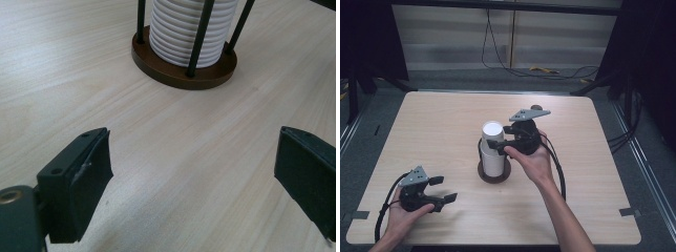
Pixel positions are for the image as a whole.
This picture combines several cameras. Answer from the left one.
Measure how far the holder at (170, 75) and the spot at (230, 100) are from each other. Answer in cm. 5.9 cm
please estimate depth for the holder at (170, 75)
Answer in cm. 19.7 cm
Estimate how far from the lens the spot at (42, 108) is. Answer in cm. 16.3 cm
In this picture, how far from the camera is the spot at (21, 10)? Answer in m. 0.241 m
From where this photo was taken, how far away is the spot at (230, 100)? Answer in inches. 8.2 in
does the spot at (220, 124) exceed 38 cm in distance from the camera no
